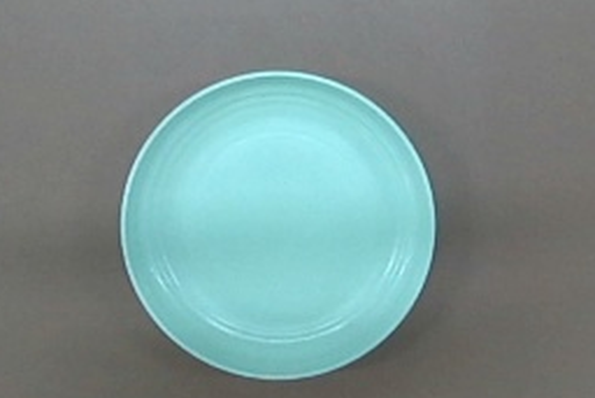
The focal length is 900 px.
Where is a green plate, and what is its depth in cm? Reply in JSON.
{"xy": [280, 215], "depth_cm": 59.1}
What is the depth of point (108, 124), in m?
0.584
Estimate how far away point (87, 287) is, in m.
0.600
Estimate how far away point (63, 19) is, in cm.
57.4
